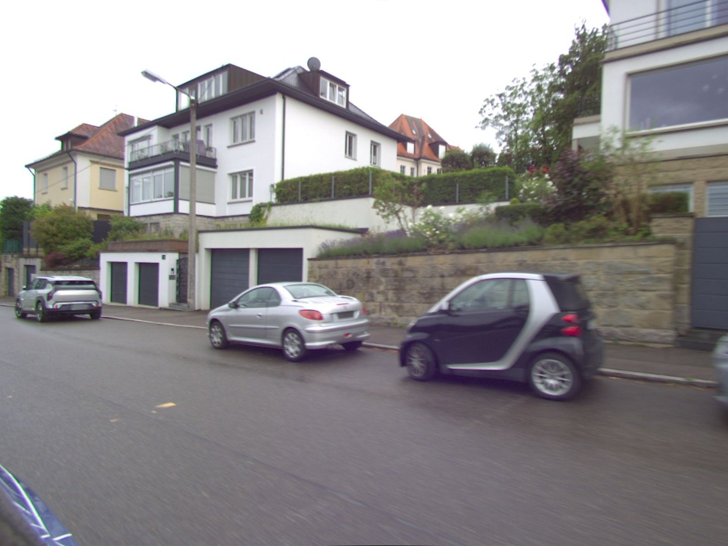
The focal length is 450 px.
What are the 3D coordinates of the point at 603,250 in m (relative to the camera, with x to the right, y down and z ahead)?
(4.71, -0.44, 8.72)

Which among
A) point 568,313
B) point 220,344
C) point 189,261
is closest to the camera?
point 568,313

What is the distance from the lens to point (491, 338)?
563cm

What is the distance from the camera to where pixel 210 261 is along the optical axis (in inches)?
725

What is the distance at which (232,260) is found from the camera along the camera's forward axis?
17556 millimetres

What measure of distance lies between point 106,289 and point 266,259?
1274 cm

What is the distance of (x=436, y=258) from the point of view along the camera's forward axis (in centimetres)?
1119

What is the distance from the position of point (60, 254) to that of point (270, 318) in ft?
91.3

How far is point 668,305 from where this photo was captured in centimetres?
792

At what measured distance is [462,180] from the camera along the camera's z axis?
17.7 metres

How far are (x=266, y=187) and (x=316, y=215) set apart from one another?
7.79 meters

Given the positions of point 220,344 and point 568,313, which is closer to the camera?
point 568,313

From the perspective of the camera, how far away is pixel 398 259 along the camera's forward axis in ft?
39.1

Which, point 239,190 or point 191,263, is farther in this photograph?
point 239,190

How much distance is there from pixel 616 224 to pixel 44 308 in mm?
17379

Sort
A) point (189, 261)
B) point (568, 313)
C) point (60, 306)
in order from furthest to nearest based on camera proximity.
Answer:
point (189, 261) > point (60, 306) > point (568, 313)

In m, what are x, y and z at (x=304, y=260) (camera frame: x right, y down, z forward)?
(-1.87, -0.40, 14.42)

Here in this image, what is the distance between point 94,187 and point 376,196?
118ft

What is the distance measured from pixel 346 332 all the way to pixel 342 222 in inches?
377

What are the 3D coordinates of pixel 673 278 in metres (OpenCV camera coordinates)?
(5.59, 0.10, 7.95)

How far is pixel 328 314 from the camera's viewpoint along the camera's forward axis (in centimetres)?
805

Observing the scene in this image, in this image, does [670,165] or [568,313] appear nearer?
[568,313]

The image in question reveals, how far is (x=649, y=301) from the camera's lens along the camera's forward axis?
26.7 ft
